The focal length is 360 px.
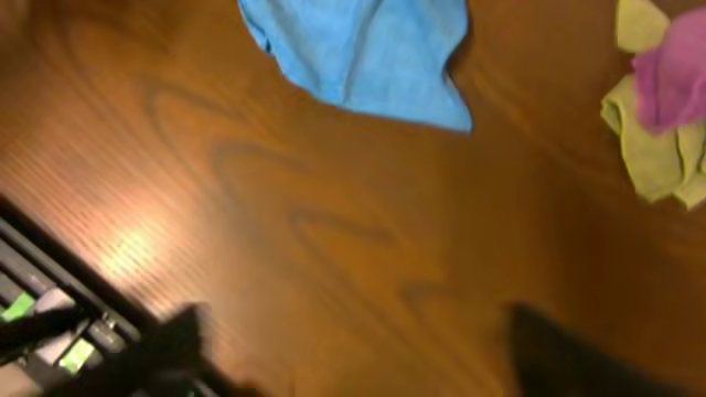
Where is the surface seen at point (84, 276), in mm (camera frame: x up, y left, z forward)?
(-74, 247, 329)

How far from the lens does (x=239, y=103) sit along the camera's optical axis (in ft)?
1.188

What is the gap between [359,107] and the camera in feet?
1.218

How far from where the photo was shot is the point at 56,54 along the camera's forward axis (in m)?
0.350

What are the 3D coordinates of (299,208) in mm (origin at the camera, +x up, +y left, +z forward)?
(-12, 50, 356)

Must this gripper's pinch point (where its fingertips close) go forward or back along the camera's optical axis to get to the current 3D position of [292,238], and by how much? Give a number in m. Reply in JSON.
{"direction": "forward", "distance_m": 0.257}

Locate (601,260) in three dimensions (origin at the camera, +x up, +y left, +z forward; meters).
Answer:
(-0.069, -0.270, 0.380)

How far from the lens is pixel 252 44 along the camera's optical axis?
370 millimetres

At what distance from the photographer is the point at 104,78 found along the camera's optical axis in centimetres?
35.2

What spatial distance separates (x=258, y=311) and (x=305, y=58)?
0.258m

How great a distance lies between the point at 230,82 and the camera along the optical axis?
1.192ft

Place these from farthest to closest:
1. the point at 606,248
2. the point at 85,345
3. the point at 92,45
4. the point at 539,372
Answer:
1. the point at 606,248
2. the point at 92,45
3. the point at 85,345
4. the point at 539,372

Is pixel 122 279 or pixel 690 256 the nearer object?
pixel 122 279

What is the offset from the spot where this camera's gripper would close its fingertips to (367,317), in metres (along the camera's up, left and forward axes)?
(-0.083, -0.018, 0.256)

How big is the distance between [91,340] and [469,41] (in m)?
0.480

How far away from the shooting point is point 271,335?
340mm

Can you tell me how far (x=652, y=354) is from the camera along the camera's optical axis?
0.374 meters

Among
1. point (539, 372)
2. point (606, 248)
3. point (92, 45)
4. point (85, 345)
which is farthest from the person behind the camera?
point (606, 248)

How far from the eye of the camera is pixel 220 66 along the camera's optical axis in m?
0.364

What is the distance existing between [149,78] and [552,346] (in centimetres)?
40.2

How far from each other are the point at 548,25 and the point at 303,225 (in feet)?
1.173

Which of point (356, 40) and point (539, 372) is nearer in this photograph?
point (539, 372)

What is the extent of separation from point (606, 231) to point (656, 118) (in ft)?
0.414

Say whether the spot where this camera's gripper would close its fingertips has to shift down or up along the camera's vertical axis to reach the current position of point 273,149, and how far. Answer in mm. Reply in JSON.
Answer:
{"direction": "up", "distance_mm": 83}

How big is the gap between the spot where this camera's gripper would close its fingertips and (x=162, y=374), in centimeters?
4.4

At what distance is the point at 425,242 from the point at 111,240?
0.303m

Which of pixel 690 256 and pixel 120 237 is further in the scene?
pixel 690 256
